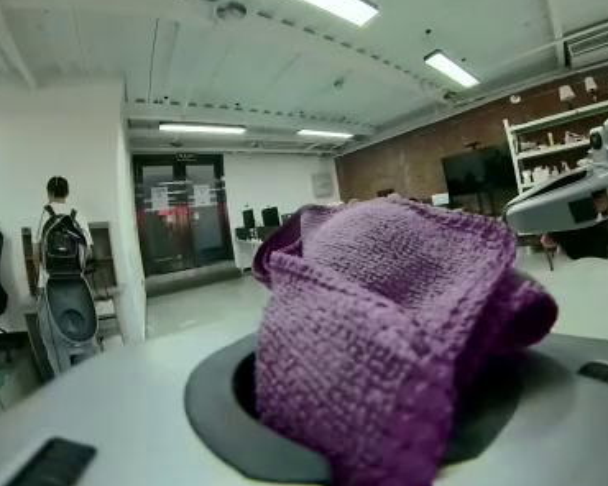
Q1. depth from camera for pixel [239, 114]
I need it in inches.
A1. 137.7 in

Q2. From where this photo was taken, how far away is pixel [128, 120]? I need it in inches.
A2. 125.3 in

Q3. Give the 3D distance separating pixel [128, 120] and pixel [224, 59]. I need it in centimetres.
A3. 213.1 cm

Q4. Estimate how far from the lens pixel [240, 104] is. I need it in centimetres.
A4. 330.1 cm

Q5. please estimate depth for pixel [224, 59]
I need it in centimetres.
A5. 212.7 cm

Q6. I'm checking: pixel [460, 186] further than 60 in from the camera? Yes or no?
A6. yes

